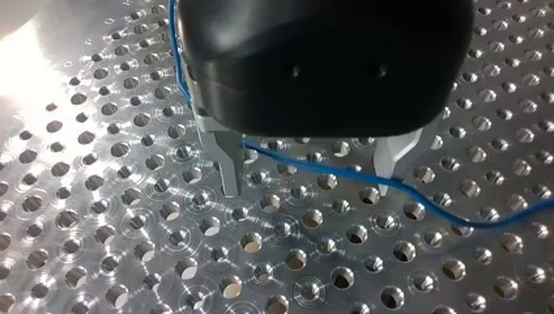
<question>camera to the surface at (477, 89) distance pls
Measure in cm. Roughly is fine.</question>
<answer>21 cm</answer>
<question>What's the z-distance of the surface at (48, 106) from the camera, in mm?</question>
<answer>213 mm</answer>
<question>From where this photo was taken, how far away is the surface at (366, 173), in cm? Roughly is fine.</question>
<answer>18 cm</answer>
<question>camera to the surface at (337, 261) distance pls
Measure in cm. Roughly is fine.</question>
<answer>16 cm</answer>
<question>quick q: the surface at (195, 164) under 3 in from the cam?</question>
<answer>no</answer>
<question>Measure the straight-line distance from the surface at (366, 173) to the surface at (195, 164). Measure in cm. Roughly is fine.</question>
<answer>8 cm</answer>
